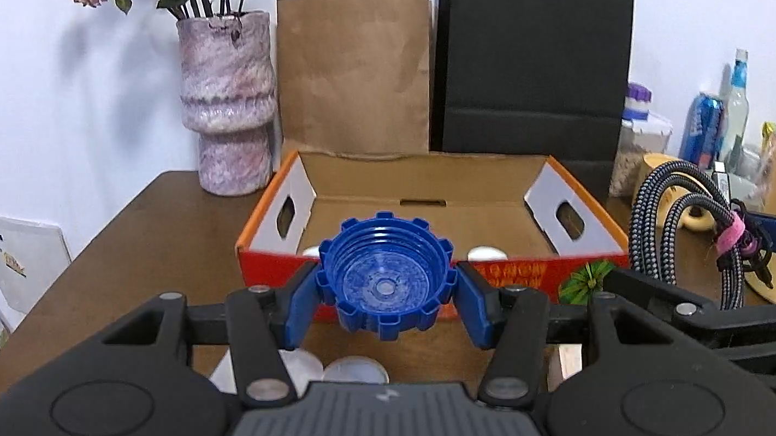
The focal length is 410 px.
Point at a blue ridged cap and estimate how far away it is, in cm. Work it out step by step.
Position in the image: (385, 278)
Edge pixels: (320, 262), (452, 289)
Size in pixels = √((452 - 320)² + (289 - 262)²) = 135 px
True size ≈ 4.8 cm
Distance from the camera = focal length × true size / size in pixels = 410 × 4.8 / 135 = 14.6 cm
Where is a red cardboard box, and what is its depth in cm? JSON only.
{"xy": [598, 238], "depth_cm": 35.5}
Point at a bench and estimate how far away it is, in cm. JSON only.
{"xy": [135, 238], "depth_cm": 41.6}
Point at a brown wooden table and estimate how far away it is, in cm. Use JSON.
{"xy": [172, 210], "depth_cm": 48.4}
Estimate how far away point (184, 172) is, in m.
0.60
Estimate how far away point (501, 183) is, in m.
0.52
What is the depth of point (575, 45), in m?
0.46
